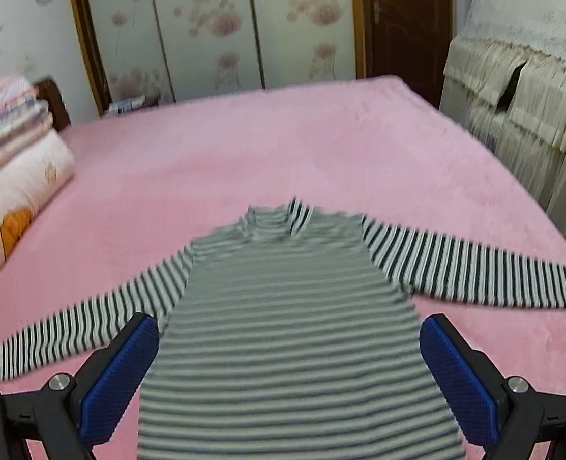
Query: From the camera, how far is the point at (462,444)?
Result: 0.274 metres
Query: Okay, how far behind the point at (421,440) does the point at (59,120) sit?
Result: 1.220 metres
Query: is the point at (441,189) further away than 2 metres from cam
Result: no
